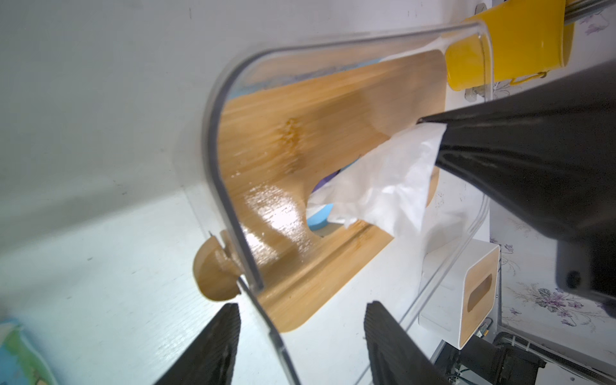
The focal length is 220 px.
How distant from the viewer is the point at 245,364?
0.177 m

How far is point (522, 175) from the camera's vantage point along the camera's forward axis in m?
0.090

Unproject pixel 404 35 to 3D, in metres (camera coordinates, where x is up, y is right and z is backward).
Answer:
(0.176, 0.122, -0.261)

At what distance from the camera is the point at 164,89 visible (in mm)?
127

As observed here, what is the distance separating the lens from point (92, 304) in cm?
11.8

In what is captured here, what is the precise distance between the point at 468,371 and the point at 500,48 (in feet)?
1.757

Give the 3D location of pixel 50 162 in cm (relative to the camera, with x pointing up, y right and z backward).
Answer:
(1.3, -12.2, -10.4)

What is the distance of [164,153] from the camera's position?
13.0 cm

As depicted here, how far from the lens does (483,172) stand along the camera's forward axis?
3.91 inches

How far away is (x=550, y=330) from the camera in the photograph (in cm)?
62.4

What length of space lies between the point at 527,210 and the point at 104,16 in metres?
0.213

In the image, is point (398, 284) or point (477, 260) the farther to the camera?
point (477, 260)

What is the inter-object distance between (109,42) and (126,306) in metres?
0.137

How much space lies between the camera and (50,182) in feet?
0.343

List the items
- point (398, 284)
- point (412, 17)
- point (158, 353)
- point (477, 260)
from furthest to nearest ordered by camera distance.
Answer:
1. point (477, 260)
2. point (398, 284)
3. point (412, 17)
4. point (158, 353)

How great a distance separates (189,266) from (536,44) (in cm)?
41.9

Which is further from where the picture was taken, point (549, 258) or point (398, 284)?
point (549, 258)

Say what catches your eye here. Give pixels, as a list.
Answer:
- clear end wall (246, 260)
